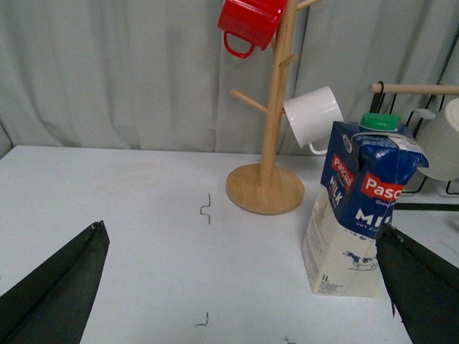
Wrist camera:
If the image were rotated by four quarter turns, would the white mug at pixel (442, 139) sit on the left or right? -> right
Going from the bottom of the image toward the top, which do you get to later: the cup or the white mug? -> the cup
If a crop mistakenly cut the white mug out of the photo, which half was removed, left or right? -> right
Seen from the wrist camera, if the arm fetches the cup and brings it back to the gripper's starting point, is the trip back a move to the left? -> yes
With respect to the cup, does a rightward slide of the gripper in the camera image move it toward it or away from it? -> toward it
